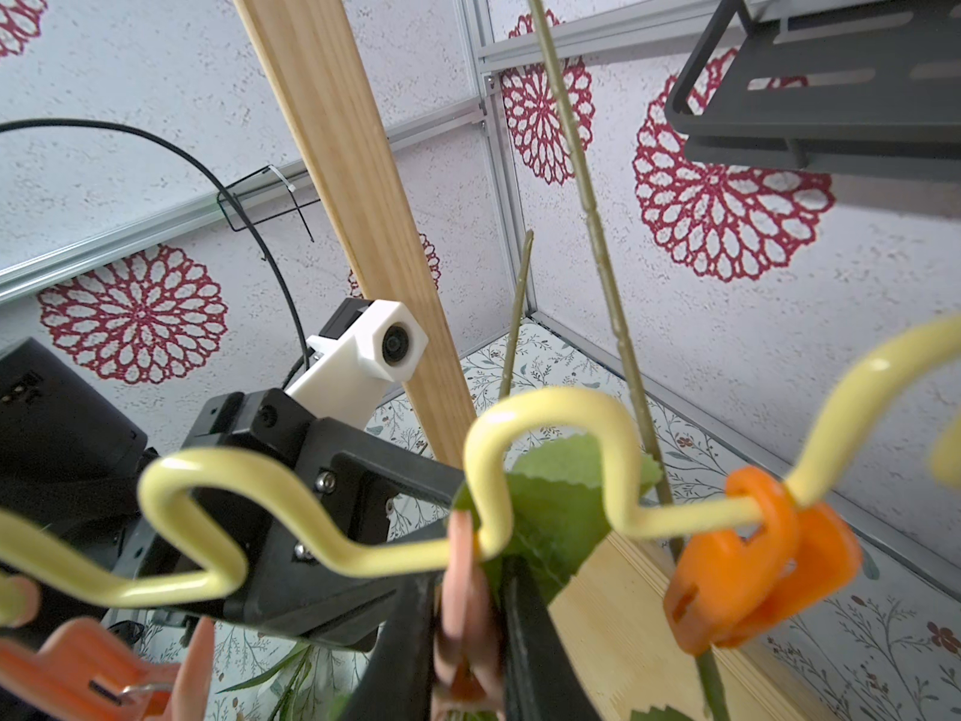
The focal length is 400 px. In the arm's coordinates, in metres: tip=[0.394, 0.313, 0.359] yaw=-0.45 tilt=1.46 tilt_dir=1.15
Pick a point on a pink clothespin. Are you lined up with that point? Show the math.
Pink clothespin: at (456, 615)
Spot straight below the gripper: (469, 583)
Gap right in the picture ≈ 0.000 m
Gap up in the picture ≈ -0.012 m
Picture right, in the arm's axes = (cos(yaw), sin(yaw)) = (cos(-0.45), sin(-0.45)) = (0.900, -0.435)
Picture up, in the arm's axes = (-sin(yaw), cos(yaw)) = (0.435, 0.900)
Move = gap right * picture right + gap up * picture up = 0.000 * (0.900, -0.435) + (-0.012) * (0.435, 0.900) = (-0.005, -0.011) m
New position = tip + move = (0.394, 0.313) + (-0.005, -0.011) = (0.389, 0.302) m
Length of the move = sqrt((-0.005)^2 + (-0.011)^2) = 0.012 m
Lined up (within 0.02 m)? 0.012 < 0.02, so yes
